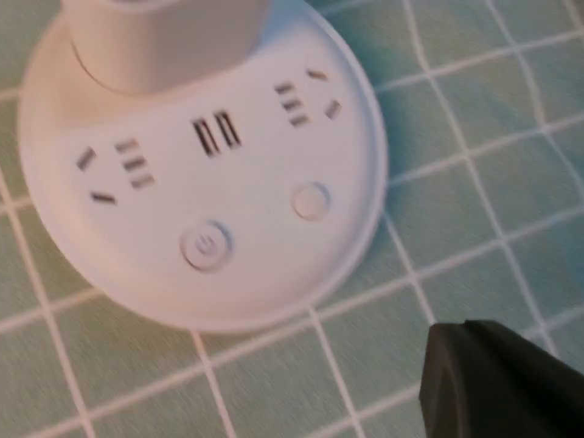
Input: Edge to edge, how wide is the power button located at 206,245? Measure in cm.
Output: 1.5 centimetres
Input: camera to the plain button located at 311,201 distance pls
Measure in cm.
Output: 18.7 centimetres
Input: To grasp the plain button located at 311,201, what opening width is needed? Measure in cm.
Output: 1.2 centimetres
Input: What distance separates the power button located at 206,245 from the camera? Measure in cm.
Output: 17.6 centimetres
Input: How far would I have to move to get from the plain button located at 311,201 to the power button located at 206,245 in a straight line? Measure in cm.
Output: 3.9 centimetres
